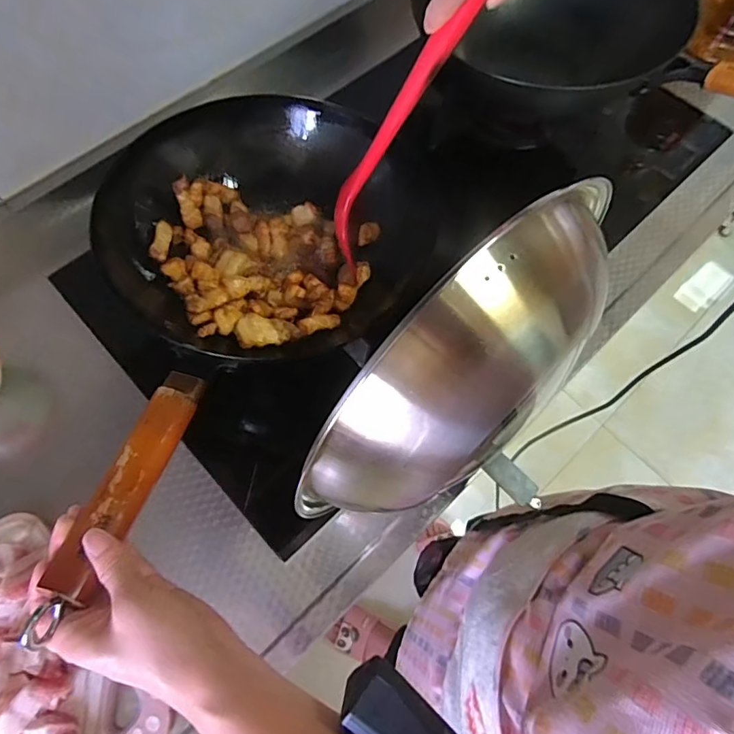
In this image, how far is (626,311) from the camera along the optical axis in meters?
0.642

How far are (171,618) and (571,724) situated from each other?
20.0cm

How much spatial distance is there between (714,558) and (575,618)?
93 mm

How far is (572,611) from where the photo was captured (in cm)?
31.1

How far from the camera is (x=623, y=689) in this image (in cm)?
21.7

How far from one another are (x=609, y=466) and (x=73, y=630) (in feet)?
4.354

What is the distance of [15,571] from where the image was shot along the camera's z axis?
444 millimetres

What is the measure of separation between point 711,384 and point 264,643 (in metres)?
1.399

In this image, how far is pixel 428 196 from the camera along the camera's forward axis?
0.771 m

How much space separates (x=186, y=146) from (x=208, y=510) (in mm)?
389

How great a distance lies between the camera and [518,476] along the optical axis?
47.7 cm

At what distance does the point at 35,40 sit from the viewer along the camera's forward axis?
0.489 m

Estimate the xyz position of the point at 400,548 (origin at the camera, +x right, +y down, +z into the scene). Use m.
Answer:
(0.031, 0.181, 0.509)

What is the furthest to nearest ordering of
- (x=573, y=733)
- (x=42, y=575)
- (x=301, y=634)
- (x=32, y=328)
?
(x=32, y=328) > (x=301, y=634) > (x=42, y=575) > (x=573, y=733)

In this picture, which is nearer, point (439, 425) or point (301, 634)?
point (439, 425)

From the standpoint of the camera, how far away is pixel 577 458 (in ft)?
4.394

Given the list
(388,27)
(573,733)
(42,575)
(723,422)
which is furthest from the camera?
(723,422)

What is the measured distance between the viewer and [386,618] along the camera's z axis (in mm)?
1137

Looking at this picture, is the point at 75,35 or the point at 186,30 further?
the point at 186,30

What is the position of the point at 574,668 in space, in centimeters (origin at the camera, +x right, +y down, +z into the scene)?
(11.5, 16.9, 29.3)

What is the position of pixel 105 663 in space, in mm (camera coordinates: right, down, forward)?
(-137, 155, 258)

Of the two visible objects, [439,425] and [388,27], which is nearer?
[439,425]

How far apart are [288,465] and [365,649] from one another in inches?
25.93
